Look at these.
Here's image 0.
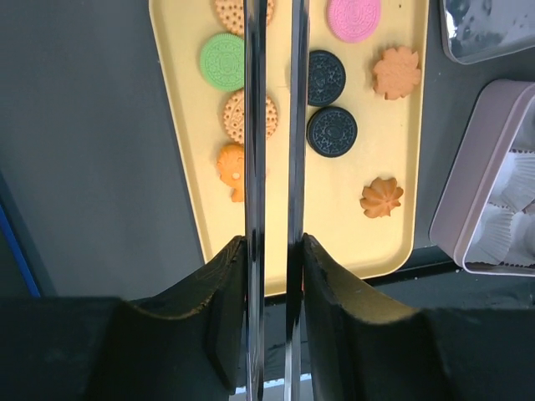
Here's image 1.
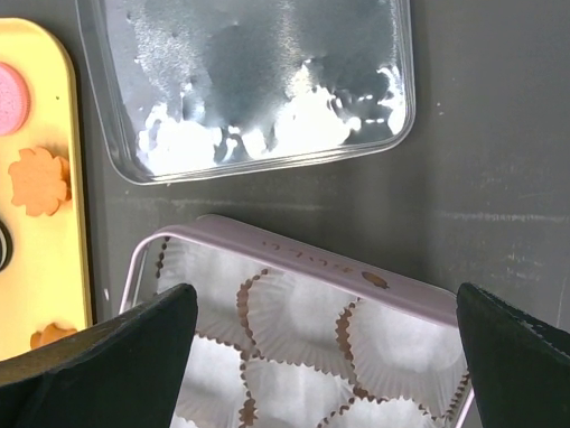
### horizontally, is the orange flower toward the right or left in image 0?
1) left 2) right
2) right

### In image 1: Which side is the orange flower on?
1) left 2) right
1) left

